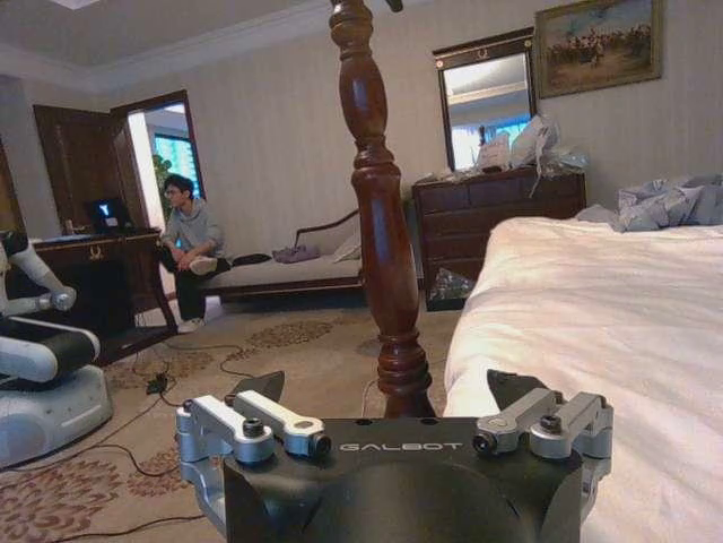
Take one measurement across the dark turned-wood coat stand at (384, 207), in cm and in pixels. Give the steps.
Actual span ≈ 7.3 cm
Edges: (359, 211), (400, 205)
Apparent span = √((400 - 359)² + (211 - 205)²) = 41 px
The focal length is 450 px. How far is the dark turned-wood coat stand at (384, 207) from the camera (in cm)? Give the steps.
Distance from the camera = focal length · actual span / apparent span = 450 · 7.3 / 41 = 80.1 cm
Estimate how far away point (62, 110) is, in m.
3.79
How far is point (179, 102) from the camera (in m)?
4.06
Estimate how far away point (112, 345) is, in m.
2.88
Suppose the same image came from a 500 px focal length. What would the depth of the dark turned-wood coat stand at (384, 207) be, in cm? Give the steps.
Distance from the camera = focal length · actual span / apparent span = 500 · 7.3 / 41 = 89.0 cm
